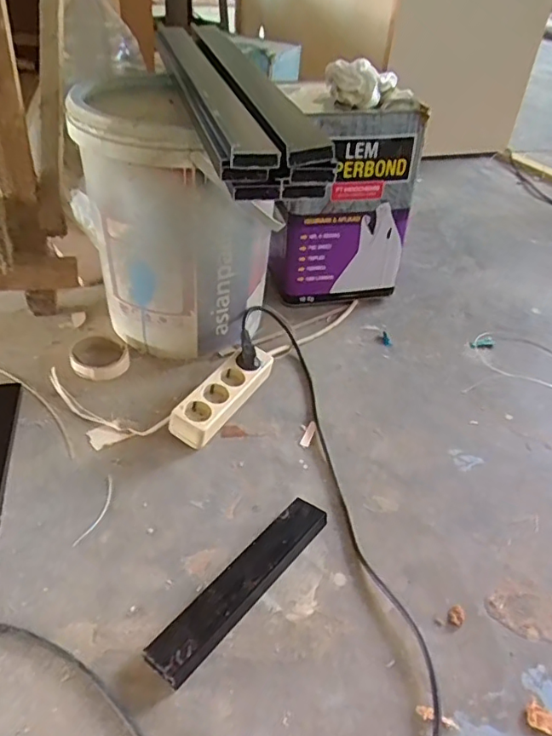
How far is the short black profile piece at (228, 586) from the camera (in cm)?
61.1
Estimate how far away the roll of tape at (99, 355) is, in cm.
88.6
